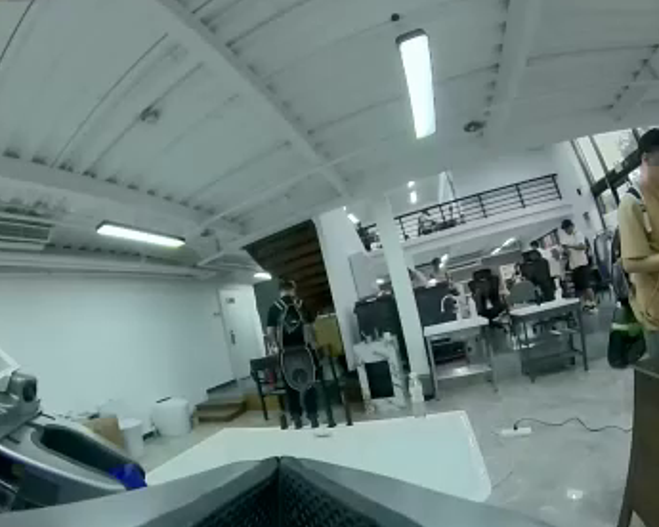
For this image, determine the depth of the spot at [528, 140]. 333.8 centimeters.
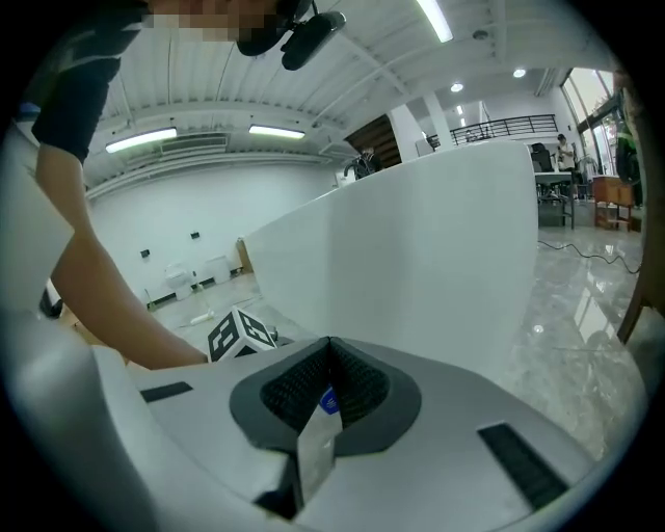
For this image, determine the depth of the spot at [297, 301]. 73.9 centimeters.
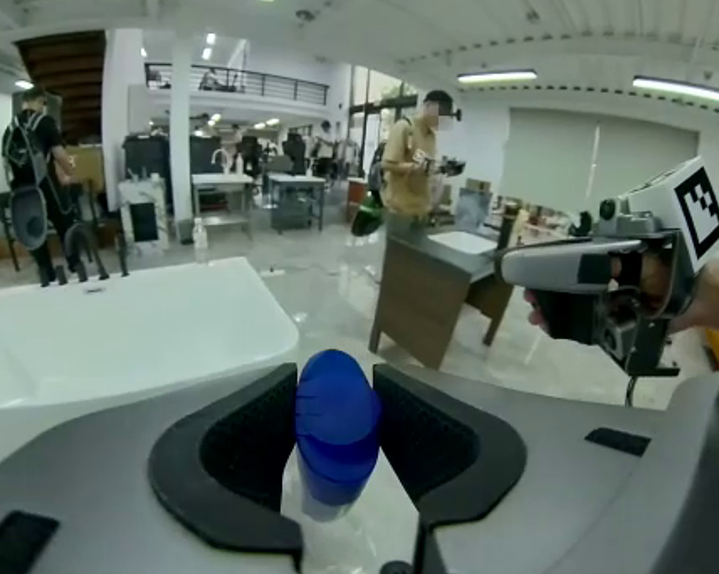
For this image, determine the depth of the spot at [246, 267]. 113.6 centimeters.
